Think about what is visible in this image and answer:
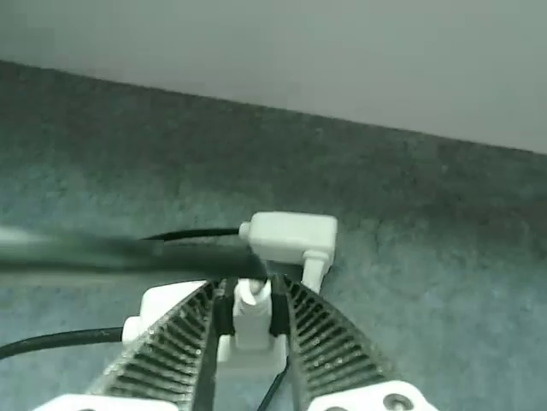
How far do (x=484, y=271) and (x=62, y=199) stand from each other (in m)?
0.277

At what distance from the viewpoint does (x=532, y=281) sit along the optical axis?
22.1cm

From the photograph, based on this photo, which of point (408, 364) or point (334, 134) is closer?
point (408, 364)

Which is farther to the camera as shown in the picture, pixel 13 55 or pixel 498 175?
pixel 13 55

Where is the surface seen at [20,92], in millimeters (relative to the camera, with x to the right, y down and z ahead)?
(-234, -103, 344)

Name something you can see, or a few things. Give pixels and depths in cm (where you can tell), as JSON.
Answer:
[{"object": "white socket", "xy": [291, 234], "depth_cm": 21.9}, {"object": "white plug", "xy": [252, 330]}]

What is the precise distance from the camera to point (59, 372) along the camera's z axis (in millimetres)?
199

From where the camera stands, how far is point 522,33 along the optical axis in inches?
9.14

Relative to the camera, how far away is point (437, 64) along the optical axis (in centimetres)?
26.4

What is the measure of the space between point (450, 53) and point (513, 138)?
0.084 m

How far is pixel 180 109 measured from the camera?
32.2 centimetres

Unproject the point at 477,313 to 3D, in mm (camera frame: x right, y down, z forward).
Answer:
(106, 58, 212)

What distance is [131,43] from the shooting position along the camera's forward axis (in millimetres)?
327

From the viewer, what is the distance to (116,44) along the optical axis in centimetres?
33.2

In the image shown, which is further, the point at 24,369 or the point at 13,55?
the point at 13,55

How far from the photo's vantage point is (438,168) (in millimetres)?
271

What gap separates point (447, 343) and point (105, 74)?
357mm

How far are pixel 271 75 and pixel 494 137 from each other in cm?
17.9
